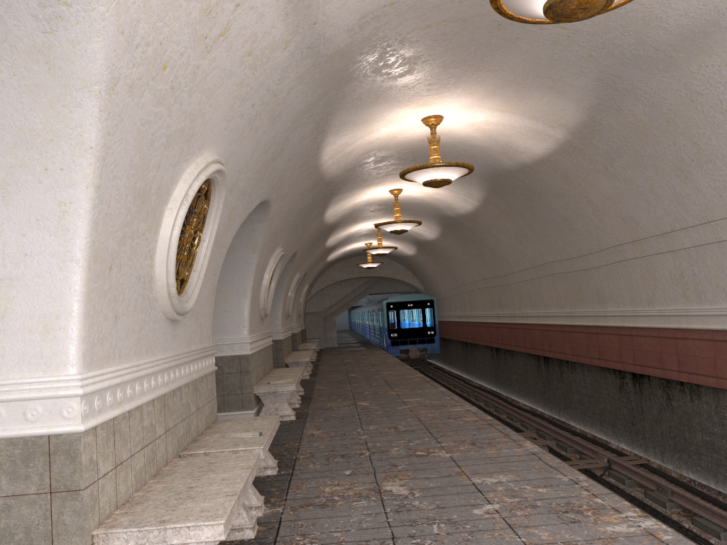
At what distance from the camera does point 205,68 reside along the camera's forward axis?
3.59 m

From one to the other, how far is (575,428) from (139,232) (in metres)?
10.3

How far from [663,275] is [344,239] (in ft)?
40.8

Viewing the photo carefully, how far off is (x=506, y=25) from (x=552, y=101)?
1.80m

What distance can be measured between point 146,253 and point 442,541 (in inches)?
99.1

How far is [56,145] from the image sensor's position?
8.95 ft

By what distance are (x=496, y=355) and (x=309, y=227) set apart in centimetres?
751

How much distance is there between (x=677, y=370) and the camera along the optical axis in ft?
26.7

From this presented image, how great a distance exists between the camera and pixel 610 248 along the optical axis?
31.0 ft

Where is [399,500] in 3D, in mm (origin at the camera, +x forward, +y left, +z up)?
(4749, -270, -1722)

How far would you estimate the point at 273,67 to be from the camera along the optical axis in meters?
4.56

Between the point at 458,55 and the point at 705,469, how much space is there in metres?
5.87

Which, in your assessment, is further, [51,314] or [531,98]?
[531,98]

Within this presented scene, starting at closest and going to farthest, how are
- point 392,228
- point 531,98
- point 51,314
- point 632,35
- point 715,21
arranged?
1. point 51,314
2. point 715,21
3. point 632,35
4. point 531,98
5. point 392,228

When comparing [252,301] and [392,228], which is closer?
[252,301]

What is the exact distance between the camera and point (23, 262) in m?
2.87

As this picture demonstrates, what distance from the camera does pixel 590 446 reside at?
376 inches

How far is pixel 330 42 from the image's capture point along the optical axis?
5.00m

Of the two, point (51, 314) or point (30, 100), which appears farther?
point (51, 314)

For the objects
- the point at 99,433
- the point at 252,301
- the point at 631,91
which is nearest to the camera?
the point at 99,433

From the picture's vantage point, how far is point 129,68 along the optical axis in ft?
9.12

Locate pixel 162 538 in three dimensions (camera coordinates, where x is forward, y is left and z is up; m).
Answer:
(2.91, 0.93, -1.23)

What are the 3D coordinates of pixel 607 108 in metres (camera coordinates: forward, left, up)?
(6.98, -2.70, 1.82)
